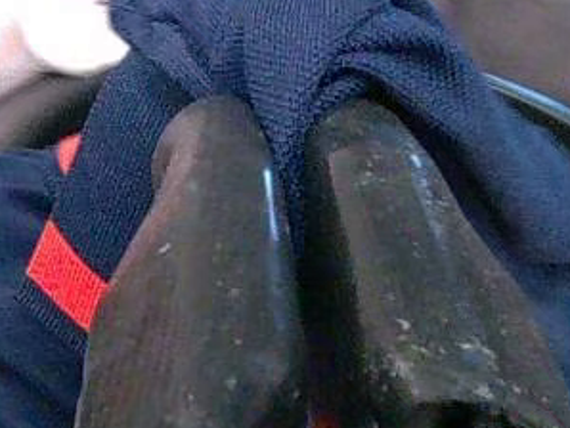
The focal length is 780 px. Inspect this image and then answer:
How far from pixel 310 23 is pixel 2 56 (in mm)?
688

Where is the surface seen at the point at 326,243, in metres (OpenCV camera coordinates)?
(0.003, 0.003, 0.070)

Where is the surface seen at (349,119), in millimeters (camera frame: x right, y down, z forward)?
(7, -10, 83)

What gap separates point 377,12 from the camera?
0.09 metres

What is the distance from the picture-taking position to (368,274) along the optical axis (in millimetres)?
65

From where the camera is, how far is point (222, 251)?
2.46 inches

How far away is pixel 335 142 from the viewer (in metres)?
0.08

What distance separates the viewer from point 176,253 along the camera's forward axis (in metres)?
0.06

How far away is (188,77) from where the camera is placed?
10.2 cm

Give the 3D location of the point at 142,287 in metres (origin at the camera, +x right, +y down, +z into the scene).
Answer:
(-0.012, 0.006, 0.062)

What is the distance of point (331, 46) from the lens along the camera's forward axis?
9.0 centimetres

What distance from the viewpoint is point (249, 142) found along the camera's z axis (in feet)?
0.25

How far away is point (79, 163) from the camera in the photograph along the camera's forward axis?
130 millimetres

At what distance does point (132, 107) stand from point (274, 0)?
0.03 metres

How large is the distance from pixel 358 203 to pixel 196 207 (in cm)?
1.5

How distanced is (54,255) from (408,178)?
0.08 meters
